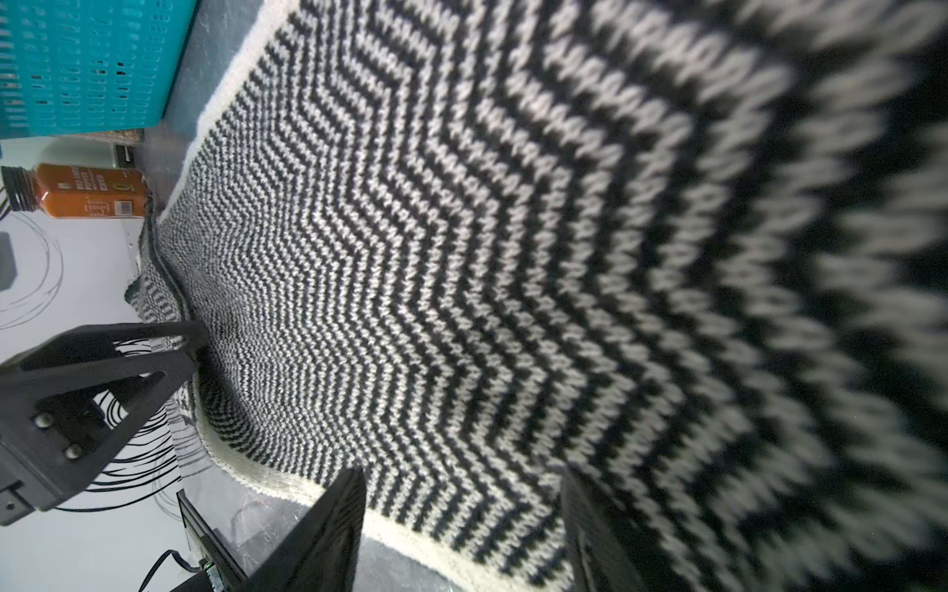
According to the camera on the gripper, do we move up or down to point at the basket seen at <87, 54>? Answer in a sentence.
In the wrist camera frame, the gripper points at the basket by going up.
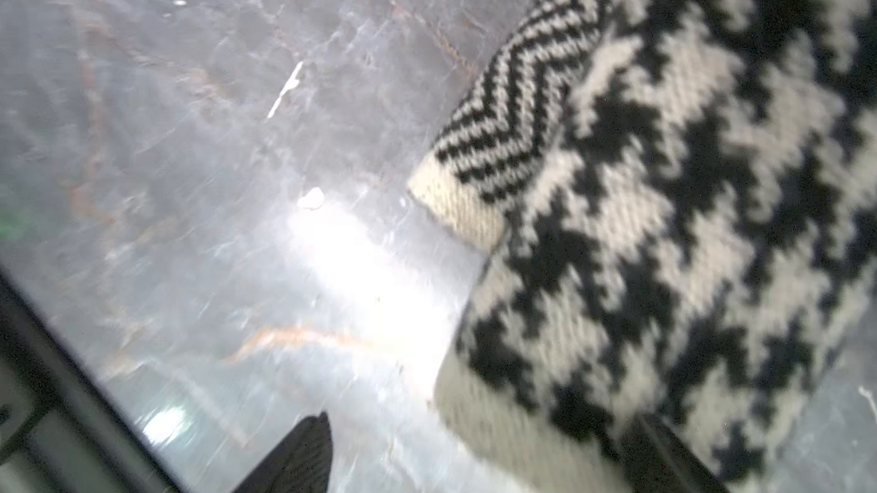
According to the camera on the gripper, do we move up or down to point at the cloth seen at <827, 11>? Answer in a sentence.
In the wrist camera frame, the gripper points at the cloth seen at <827, 11> by going up.
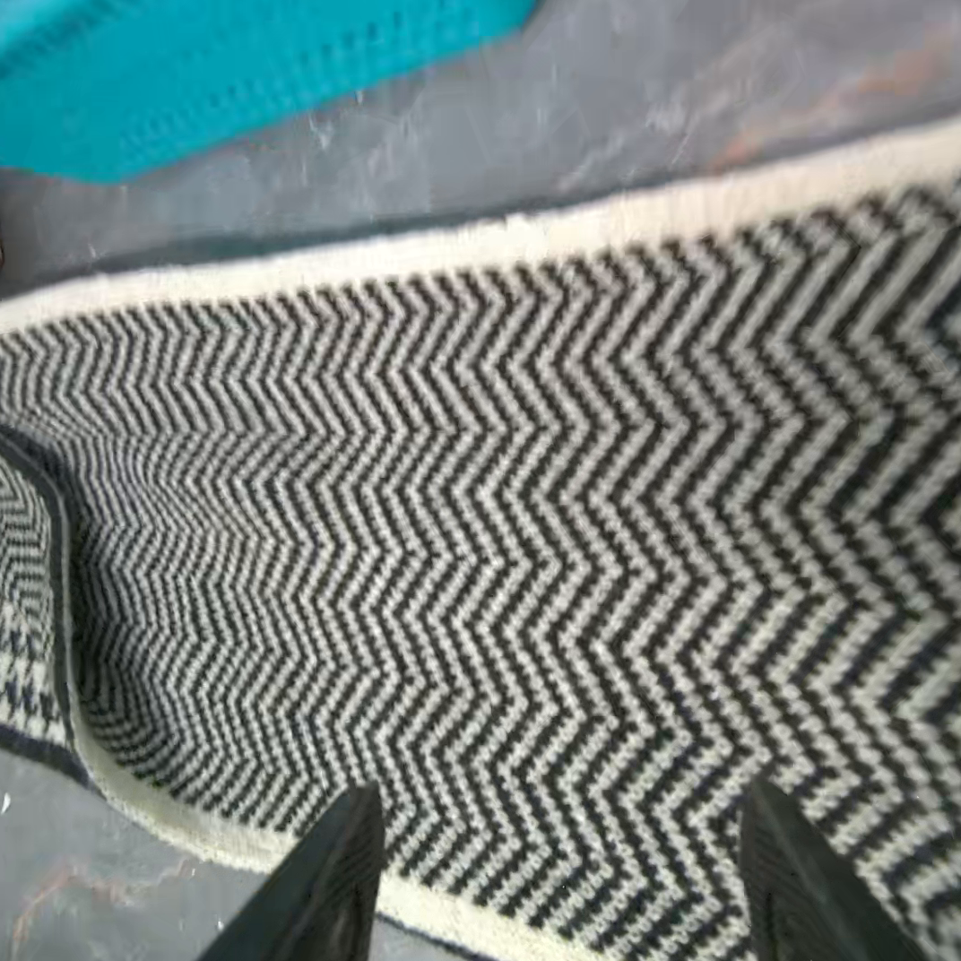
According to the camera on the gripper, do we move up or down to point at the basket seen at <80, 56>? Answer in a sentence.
In the wrist camera frame, the gripper points at the basket by going up.
